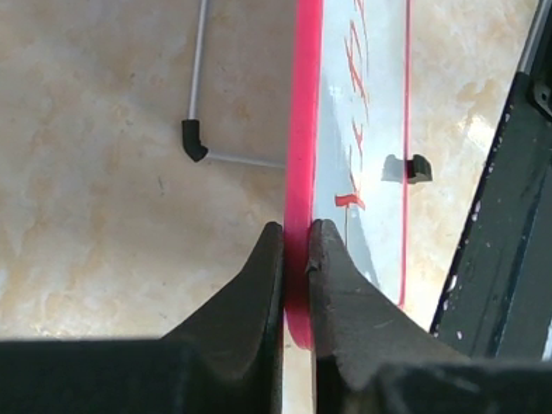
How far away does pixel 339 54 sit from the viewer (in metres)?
0.17

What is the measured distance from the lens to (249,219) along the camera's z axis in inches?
15.15

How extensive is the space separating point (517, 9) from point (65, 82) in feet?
1.35

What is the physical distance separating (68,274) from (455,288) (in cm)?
28.7

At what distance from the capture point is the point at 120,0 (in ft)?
1.15

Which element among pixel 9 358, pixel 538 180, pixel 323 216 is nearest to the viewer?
pixel 9 358

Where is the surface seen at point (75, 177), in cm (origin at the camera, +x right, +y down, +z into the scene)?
(-10.9, -1.6, 33.3)

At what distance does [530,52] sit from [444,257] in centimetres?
22.0

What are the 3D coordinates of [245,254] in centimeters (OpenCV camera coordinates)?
(-1.9, 2.9, 38.2)

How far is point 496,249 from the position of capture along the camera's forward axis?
0.49m

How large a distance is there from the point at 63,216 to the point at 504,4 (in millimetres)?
422

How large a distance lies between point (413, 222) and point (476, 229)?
67 mm

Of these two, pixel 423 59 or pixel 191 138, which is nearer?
pixel 191 138

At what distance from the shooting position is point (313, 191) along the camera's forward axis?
14.6cm

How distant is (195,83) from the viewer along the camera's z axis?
0.37m

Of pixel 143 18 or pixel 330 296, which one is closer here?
pixel 330 296

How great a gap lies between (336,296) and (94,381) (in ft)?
0.21

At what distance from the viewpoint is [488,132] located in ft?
1.65

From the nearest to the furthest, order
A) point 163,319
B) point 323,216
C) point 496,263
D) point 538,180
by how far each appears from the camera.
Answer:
point 323,216
point 163,319
point 496,263
point 538,180

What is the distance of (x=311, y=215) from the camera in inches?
5.57

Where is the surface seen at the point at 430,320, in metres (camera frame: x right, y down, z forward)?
(0.115, 0.084, 0.456)

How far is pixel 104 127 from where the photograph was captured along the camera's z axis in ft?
1.12

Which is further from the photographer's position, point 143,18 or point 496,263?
point 496,263
